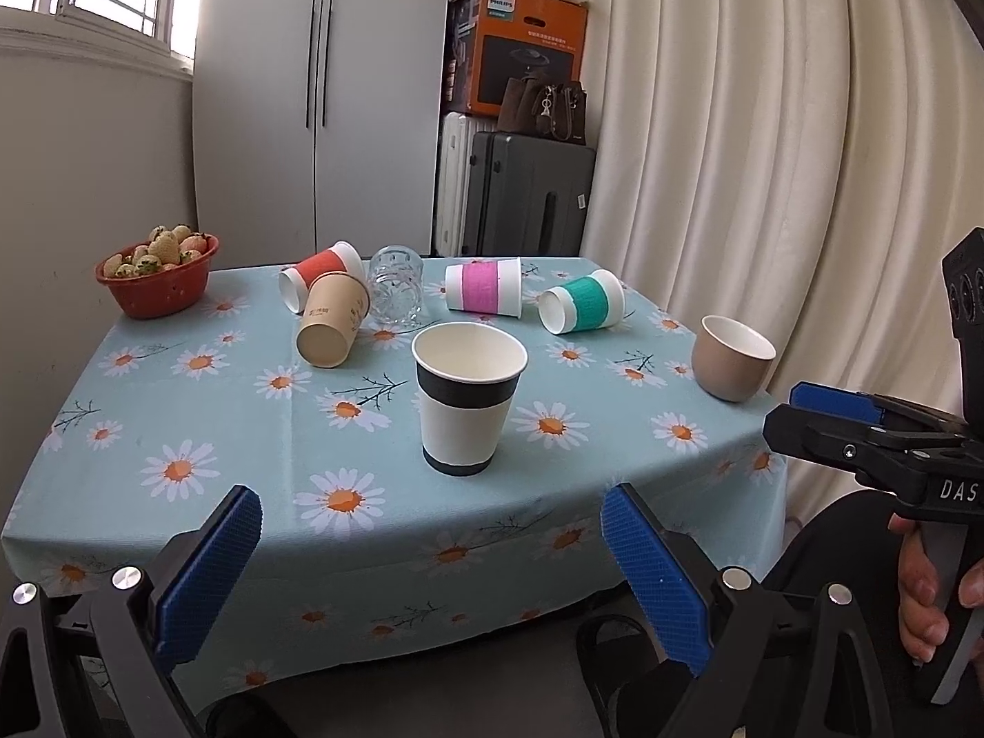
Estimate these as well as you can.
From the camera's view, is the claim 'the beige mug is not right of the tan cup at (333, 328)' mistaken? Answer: yes
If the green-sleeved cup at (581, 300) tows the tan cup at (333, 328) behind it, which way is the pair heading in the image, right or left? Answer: right
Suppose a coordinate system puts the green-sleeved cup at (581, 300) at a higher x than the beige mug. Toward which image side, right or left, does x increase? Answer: left
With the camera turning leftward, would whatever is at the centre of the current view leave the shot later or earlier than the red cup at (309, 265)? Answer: earlier
